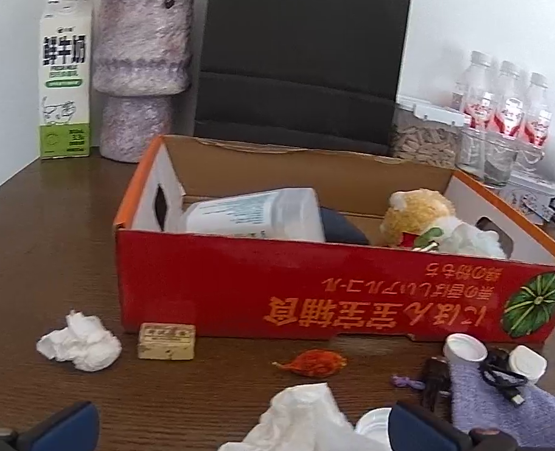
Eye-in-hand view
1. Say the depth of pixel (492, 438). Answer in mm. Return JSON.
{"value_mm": 85}
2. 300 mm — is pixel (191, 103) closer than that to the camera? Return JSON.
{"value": false}
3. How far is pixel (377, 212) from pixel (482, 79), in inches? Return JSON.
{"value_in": 13.1}
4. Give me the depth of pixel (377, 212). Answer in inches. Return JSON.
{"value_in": 19.8}
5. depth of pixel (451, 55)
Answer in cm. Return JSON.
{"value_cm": 66.1}
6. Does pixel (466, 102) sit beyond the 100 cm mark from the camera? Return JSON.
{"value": false}
